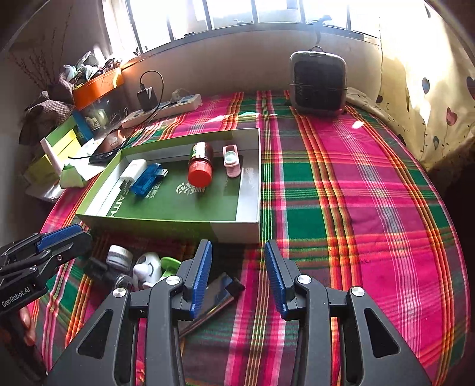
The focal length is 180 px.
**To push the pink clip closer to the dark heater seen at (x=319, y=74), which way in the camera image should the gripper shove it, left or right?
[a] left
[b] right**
[b]

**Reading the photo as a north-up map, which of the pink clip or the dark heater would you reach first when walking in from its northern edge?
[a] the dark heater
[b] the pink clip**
[a]

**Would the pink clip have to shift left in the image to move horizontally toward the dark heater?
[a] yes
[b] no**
[b]

